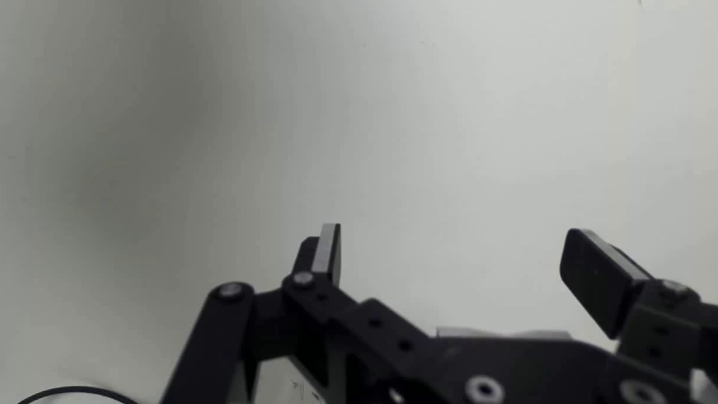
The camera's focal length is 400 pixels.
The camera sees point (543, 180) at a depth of 33.0 centimeters.
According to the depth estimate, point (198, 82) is 31.0 centimeters from the camera.
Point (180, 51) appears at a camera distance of 30.0 centimeters.
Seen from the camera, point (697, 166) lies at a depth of 31.7 centimeters.
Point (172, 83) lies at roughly 31.1 centimeters from the camera.
